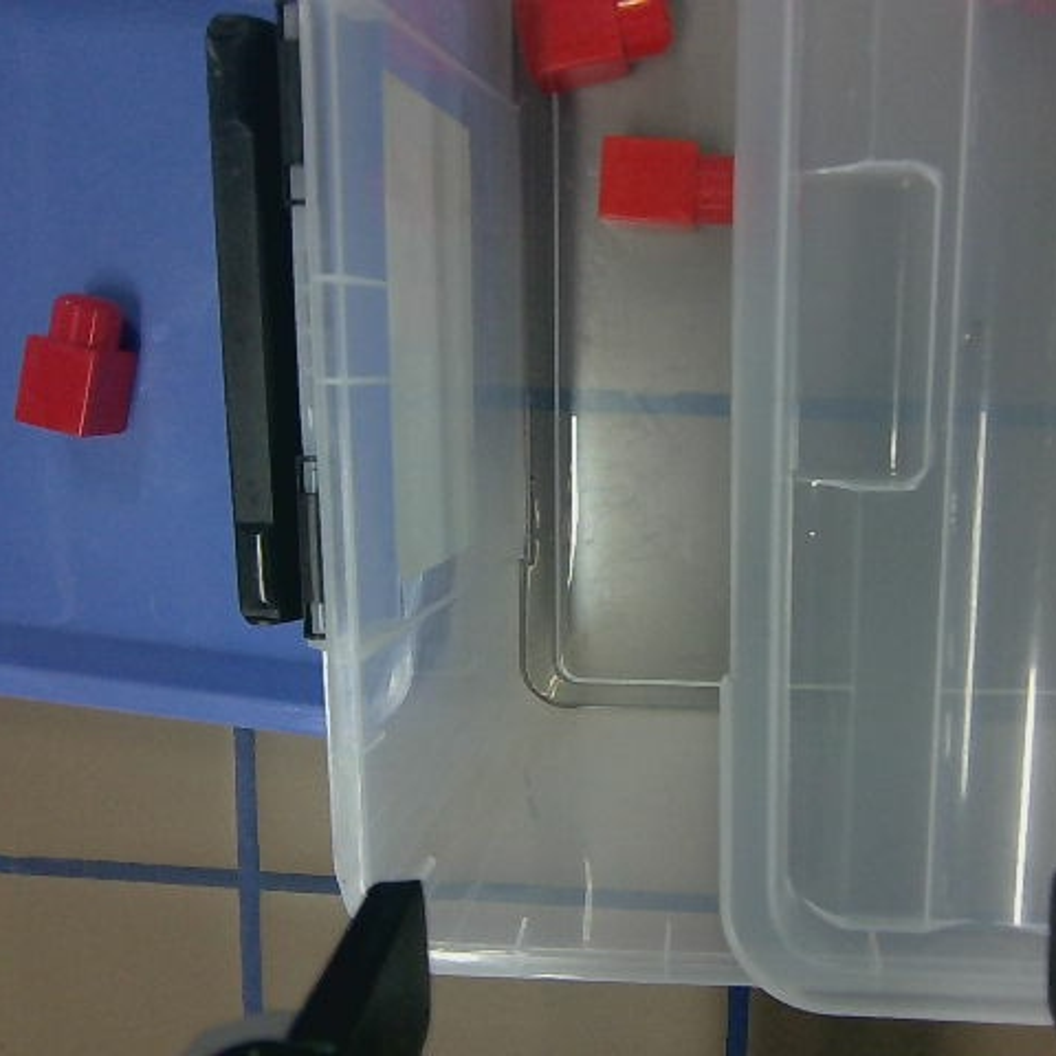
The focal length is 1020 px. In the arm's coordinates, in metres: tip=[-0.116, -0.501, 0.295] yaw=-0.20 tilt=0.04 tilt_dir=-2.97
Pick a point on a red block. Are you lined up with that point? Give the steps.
Red block: at (78, 372)
Where the gripper would land: (712, 574)
Error right in the image ≈ -0.264 m
Error up in the image ≈ 0.095 m
Image right, in the arm's axes = (cos(yaw), sin(yaw)) = (cos(-0.20), sin(-0.20)) = (0.980, -0.199)
Image up, in the arm's axes = (-sin(yaw), cos(yaw)) = (0.199, 0.980)
Move = error right × image right + error up × image up = -0.264 × (0.980, -0.199) + 0.095 × (0.199, 0.980) = (-0.240, 0.146) m
New position = tip + move = (-0.116, -0.501) + (-0.240, 0.146) = (-0.356, -0.355) m
Distance to move = √((-0.240)² + 0.146²) = 0.281 m
Lined up (within 0.02 m)? 0.281 ≥ 0.02, so no
